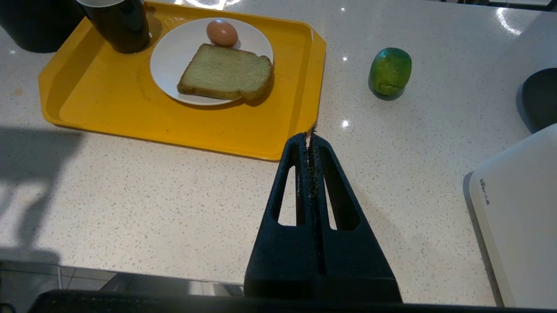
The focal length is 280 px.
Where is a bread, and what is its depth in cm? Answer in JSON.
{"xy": [227, 74], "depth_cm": 43.4}
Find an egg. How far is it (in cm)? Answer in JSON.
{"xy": [221, 31], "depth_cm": 46.7}
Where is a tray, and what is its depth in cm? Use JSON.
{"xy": [103, 97], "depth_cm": 44.2}
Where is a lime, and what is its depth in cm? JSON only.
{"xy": [391, 65], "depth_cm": 42.0}
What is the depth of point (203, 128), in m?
0.42
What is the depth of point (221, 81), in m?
0.42
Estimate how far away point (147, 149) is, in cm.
40.3
